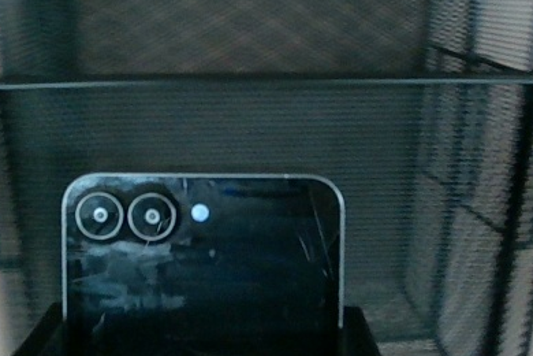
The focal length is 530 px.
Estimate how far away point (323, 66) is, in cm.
36.3
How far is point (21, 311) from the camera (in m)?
0.239
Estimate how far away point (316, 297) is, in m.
0.143
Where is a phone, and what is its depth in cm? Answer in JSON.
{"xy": [204, 278], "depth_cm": 14.3}
